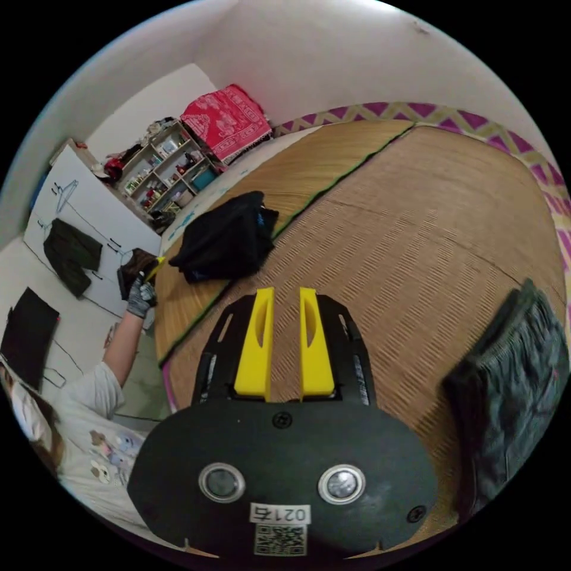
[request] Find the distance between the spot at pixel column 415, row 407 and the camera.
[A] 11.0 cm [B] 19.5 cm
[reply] A
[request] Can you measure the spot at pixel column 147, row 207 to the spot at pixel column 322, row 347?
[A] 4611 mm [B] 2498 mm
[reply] B
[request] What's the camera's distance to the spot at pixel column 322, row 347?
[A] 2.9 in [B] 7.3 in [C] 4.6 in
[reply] A
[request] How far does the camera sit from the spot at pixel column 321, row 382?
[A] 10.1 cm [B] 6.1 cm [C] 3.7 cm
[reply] B
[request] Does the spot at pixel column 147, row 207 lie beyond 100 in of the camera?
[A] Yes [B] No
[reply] B
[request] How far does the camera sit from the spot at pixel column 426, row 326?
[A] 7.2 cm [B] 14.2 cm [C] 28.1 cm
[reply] B
